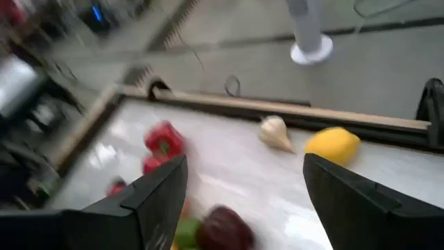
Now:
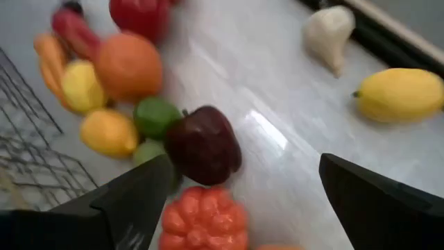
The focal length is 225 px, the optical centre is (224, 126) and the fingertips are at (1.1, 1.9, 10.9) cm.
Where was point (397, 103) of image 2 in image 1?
[328, 153]
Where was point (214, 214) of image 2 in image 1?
out of view
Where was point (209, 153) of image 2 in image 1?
[228, 237]
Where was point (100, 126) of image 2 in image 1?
out of view
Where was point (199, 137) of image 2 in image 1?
[217, 228]
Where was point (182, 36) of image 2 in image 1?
[192, 173]
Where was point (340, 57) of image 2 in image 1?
[287, 142]
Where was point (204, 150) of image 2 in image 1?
[223, 236]
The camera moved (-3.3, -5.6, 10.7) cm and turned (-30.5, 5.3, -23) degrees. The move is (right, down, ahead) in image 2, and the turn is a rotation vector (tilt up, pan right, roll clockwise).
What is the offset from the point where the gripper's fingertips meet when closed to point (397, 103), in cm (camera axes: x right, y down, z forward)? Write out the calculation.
Match in image 1: (328, 153)
Lens distortion: small
With the camera's turn undone = (328, 153) rotated by (30.5, -5.3, 23) degrees = (312, 69)
Disparity in x = 312 - 397 = -85 px
Pixels from centre = 312 - 224 = 88 px
Depth = (focal length * move right - pixels from centre * move ahead) / disparity = (225 * (-3.3) - 88 * 10.7) / (-85) = (-742.5 - 941.6) / (-85) = -1684.1 / (-85) = 19.8 cm
Right of the camera ≈ 15.4 cm
Down from the camera ≈ -2.0 cm
From the fingertips = (right, down, depth) - fingertips = (15.4, -2.0, 19.8) - (1.1, 1.9, 10.9) = (14.3, -3.9, 8.9) cm
Would the fingertips close on that exact spot? no
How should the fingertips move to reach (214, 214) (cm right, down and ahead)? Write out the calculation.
Match in image 1: out of view, so can't triangulate
Depth by eye ≈ 18.8 cm
Right of the camera ≈ -0.8 cm
Down from the camera ≈ 7.5 cm
From the fingertips = (right, down, depth) - fingertips = (-0.8, 7.5, 18.8) - (1.1, 1.9, 10.9) = (-1.9, 5.6, 7.9) cm
Would the fingertips close on that exact spot? no
